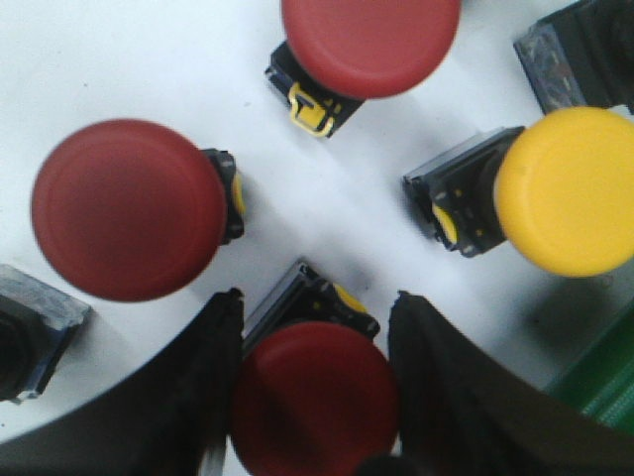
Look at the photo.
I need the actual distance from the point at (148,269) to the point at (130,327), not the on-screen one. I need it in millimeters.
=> 87
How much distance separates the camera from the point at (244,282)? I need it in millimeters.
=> 180
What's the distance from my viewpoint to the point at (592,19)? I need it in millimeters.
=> 145
